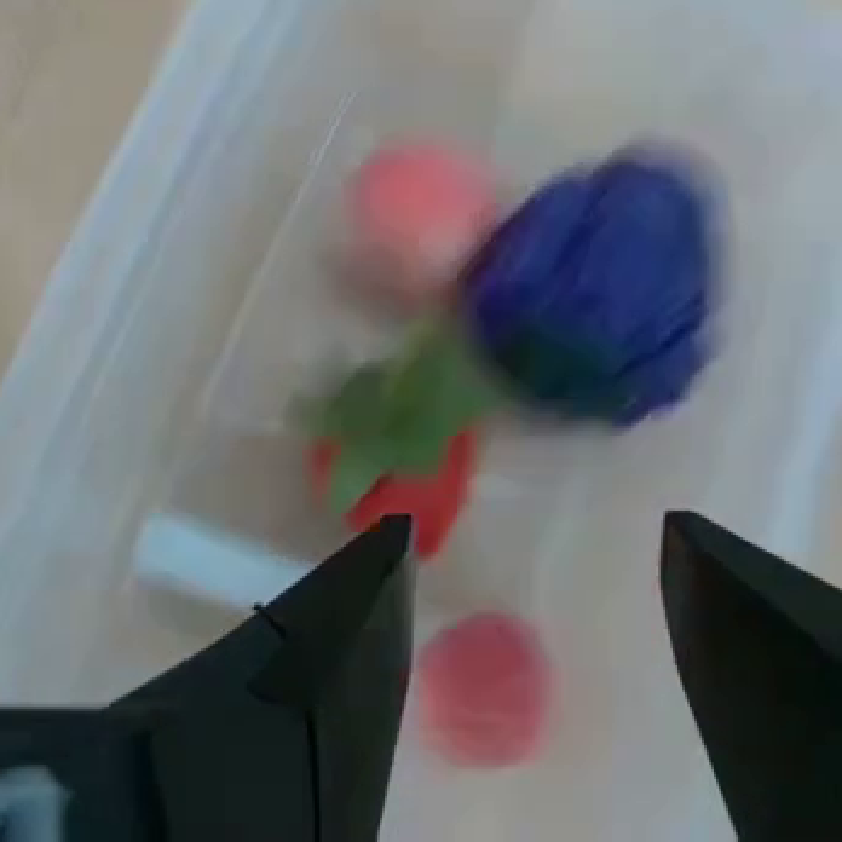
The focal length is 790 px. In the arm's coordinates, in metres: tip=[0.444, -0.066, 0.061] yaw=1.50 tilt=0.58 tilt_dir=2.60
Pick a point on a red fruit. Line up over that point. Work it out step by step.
Red fruit: pixel (434, 506)
Where the gripper would land: (422, 542)
Gap right in the picture ≈ -0.003 m
Gap up in the picture ≈ 0.007 m
Picture right, in the arm's axes = (cos(yaw), sin(yaw)) = (cos(1.50), sin(1.50)) = (0.071, 0.997)
Picture up, in the arm's axes = (-sin(yaw), cos(yaw)) = (-0.997, 0.071)
Move = gap right × picture right + gap up × picture up = -0.003 × (0.071, 0.997) + 0.007 × (-0.997, 0.071) = (-0.007, -0.002) m
Target = tip + move = (0.444, -0.066) + (-0.007, -0.002) = (0.437, -0.068) m
Distance to move = √((-0.007)² + (-0.002)²) = 0.007 m
Lined up before the move (within 0.02 m)? 0.007 < 0.02, so yes
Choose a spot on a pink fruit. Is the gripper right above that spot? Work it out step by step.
Pink fruit: pixel (482, 669)
Where the gripper would land: (422, 542)
Gap right in the picture ≈ 0.008 m
Gap up in the picture ≈ -0.025 m
Picture right, in the arm's axes = (cos(yaw), sin(yaw)) = (cos(1.50), sin(1.50)) = (0.071, 0.997)
Picture up, in the arm's axes = (-sin(yaw), cos(yaw)) = (-0.997, 0.071)
Move = gap right × picture right + gap up × picture up = 0.008 × (0.071, 0.997) + (-0.025) × (-0.997, 0.071) = (0.025, 0.006) m
Target = tip + move = (0.444, -0.066) + (0.025, 0.006) = (0.469, -0.060) m
Distance to move = √(0.025² + 0.006²) = 0.026 m
Lined up (within 0.02 m)? 0.026 ≥ 0.02, so no
